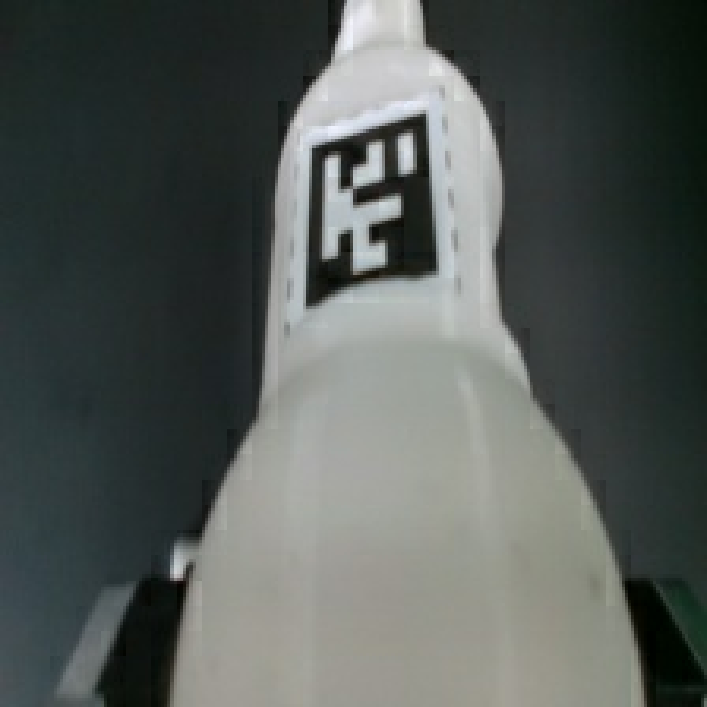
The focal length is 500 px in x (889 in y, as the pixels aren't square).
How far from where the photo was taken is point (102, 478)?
18.8cm

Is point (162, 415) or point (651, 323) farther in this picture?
point (651, 323)

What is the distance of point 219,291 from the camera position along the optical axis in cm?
19.5

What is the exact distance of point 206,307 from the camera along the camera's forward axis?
19.5cm

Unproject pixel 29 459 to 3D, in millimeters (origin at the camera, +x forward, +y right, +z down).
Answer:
(186, -122, 23)

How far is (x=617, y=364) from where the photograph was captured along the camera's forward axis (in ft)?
0.691

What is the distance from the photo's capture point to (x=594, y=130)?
214mm

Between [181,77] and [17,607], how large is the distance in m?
0.128

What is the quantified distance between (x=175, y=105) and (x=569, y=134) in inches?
6.41

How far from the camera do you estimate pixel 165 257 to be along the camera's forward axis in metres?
0.194

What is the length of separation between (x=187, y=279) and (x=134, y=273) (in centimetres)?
2.0

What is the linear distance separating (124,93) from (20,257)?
2.05 inches

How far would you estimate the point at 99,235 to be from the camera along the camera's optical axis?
7.55 inches

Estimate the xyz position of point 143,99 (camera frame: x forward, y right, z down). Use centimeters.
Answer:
(19.6, -8.4, -5.5)

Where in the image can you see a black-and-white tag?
(377, 197)

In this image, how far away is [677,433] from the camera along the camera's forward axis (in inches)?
8.35

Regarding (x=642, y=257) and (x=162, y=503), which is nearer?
(x=162, y=503)
